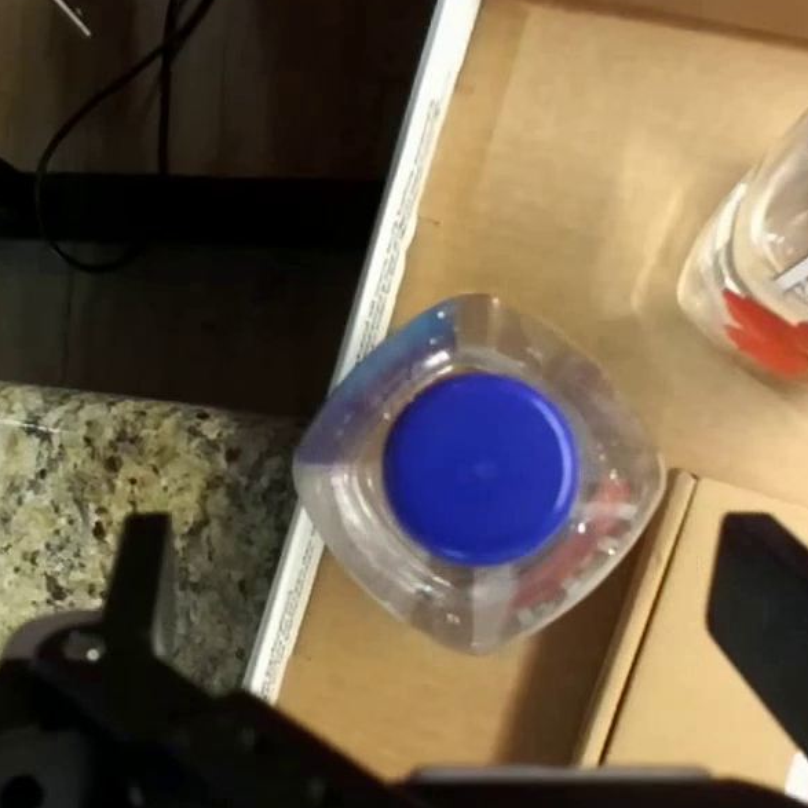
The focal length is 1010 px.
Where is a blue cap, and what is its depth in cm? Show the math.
Position in the image: (479, 445)
Edges: (383, 469), (578, 469)
Apparent span = 578 - 383 = 195 px
Physical span ≈ 2.9 cm
Distance from the camera = focal length · physical span / apparent span = 1010 · 2.9 / 195 = 15.0 cm
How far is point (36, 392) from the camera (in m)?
0.37
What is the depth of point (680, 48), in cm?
32.1
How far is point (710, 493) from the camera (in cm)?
29.5
